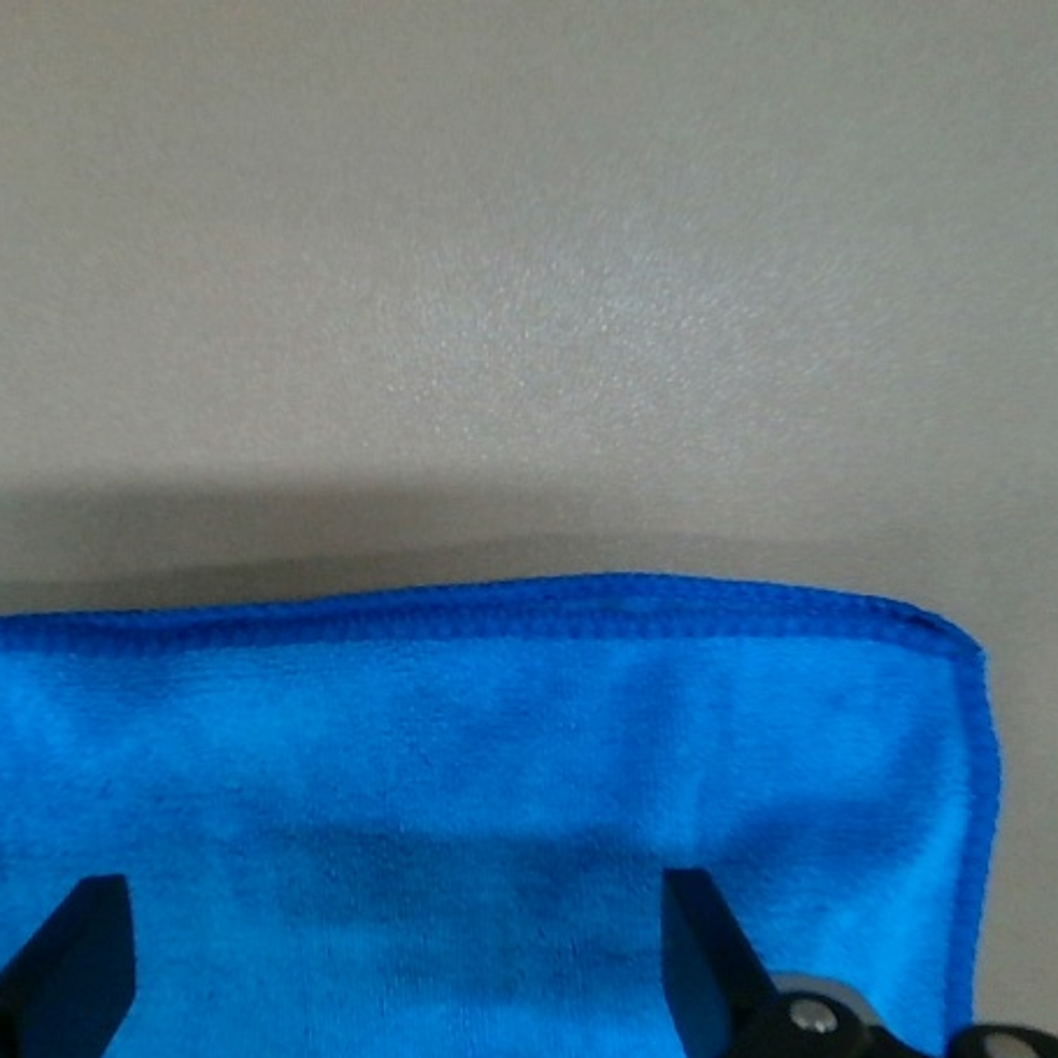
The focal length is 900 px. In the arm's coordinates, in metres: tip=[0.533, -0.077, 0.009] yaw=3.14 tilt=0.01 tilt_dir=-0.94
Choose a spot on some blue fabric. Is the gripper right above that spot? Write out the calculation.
Blue fabric: at (391, 815)
Spot straight below the gripper: (399, 873)
Error right in the image: about -0.001 m
Error up in the image: about 0.012 m
Image right, in the arm's axes = (cos(yaw), sin(yaw)) = (cos(3.14), sin(3.14)) = (-1.000, 0.002)
Image up, in the arm's axes = (-sin(yaw), cos(yaw)) = (-0.002, -1.000)
Move = error right * image right + error up * image up = -0.001 * (-1.000, 0.002) + 0.012 * (-0.002, -1.000) = (0.001, -0.012) m
Goal = tip + move = (0.533, -0.077) + (0.001, -0.012) = (0.534, -0.089) m
Length of the move = sqrt(0.001^2 + (-0.012)^2) = 0.012 m
Lined up (within 0.02 m)? 0.012 < 0.02, so yes
